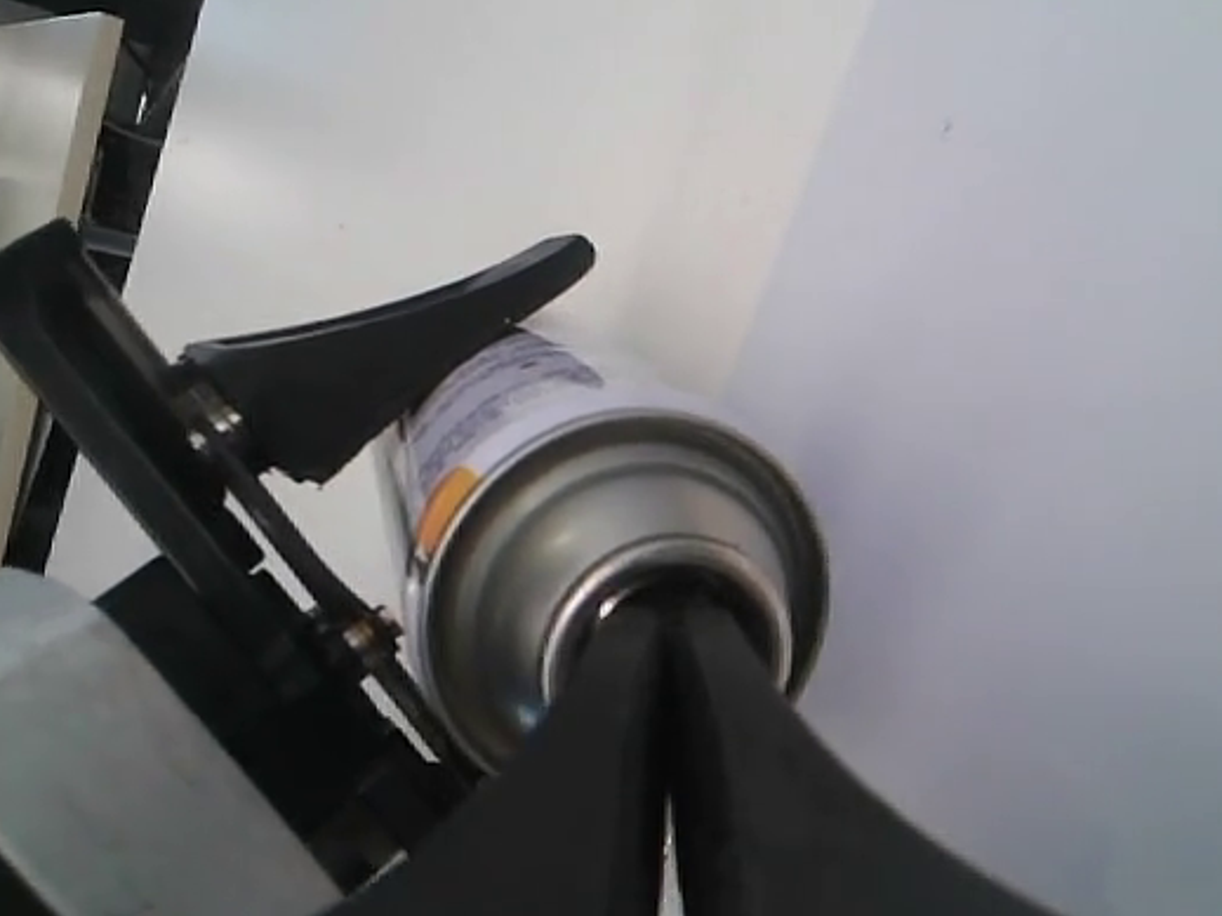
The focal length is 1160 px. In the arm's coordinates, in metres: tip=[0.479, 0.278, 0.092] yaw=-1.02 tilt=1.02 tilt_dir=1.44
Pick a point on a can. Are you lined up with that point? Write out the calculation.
Can: at (561, 486)
Going straight down, the gripper lands at: (1187, 748)
Gap right in the picture ≈ -0.018 m
Gap up in the picture ≈ 0.031 m
Picture right, in the arm's axes = (cos(yaw), sin(yaw)) = (cos(-1.02), sin(-1.02)) = (0.523, -0.852)
Picture up, in the arm's axes = (-sin(yaw), cos(yaw)) = (0.852, 0.523)
Move = gap right * picture right + gap up * picture up = -0.018 * (0.523, -0.852) + 0.031 * (0.852, 0.523) = (0.017, 0.032) m
New position = tip + move = (0.479, 0.278) + (0.017, 0.032) = (0.496, 0.310) m
Distance to move = sqrt(0.017^2 + 0.032^2) = 0.036 m
Lined up (within 0.02 m)? 0.036 >= 0.02, so no
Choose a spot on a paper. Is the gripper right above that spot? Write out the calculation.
Paper: at (1072, 363)
Going straight down, the gripper lands at: (1187, 748)
Gap right in the picture ≈ -0.017 m
Gap up in the picture ≈ 0.068 m
Picture right, in the arm's axes = (cos(yaw), sin(yaw)) = (cos(-1.02), sin(-1.02)) = (0.523, -0.852)
Picture up, in the arm's axes = (-sin(yaw), cos(yaw)) = (0.852, 0.523)
Move = gap right * picture right + gap up * picture up = -0.017 * (0.523, -0.852) + 0.068 * (0.852, 0.523) = (0.049, 0.050) m
New position = tip + move = (0.479, 0.278) + (0.049, 0.050) = (0.528, 0.328) m
Distance to move = sqrt(0.049^2 + 0.050^2) = 0.070 m
Lined up (within 0.02 m)? 0.070 >= 0.02, so no
